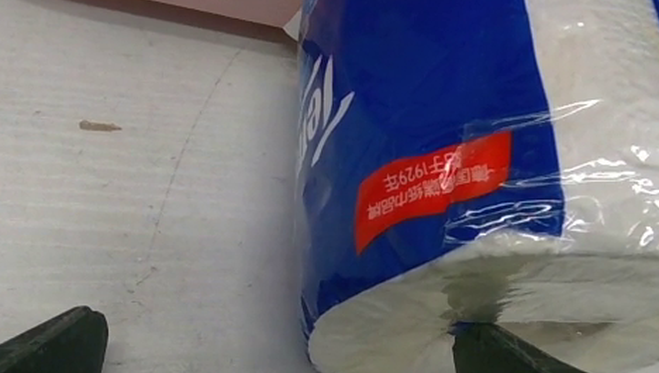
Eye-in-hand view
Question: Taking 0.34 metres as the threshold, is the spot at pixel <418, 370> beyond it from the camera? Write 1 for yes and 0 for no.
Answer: 0

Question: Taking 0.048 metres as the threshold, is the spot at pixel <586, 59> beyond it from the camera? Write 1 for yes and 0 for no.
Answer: 1

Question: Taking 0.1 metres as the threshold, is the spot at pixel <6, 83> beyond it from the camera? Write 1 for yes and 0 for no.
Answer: 1

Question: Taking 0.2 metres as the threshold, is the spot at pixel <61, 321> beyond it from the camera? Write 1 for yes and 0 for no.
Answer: 0

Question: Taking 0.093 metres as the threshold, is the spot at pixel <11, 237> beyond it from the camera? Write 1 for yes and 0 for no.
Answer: 1

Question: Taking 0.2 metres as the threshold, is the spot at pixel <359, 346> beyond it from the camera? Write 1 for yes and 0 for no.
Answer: 0

